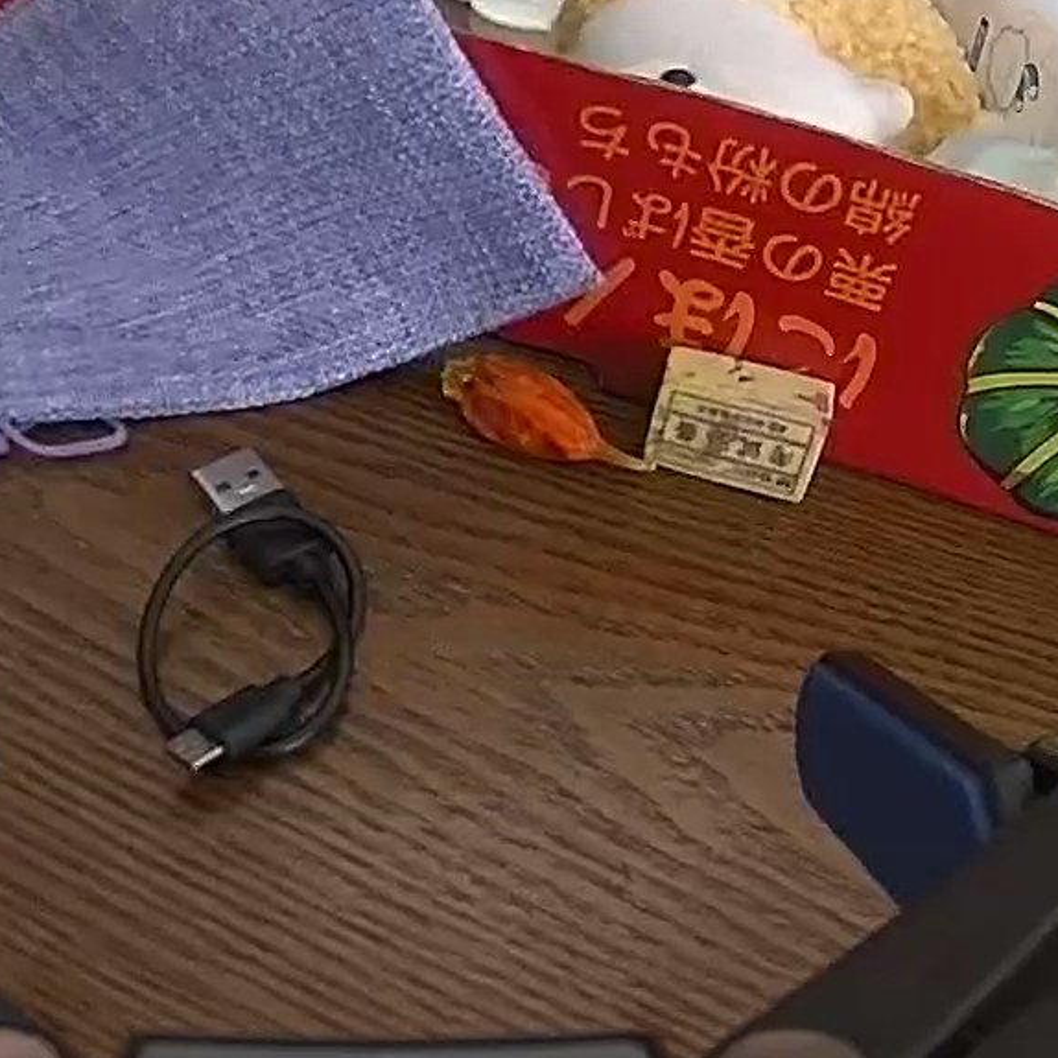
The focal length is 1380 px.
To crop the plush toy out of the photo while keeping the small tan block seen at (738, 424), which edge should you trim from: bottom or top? top
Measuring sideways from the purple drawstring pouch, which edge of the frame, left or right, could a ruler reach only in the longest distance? right
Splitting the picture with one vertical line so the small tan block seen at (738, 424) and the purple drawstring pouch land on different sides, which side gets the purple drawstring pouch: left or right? left
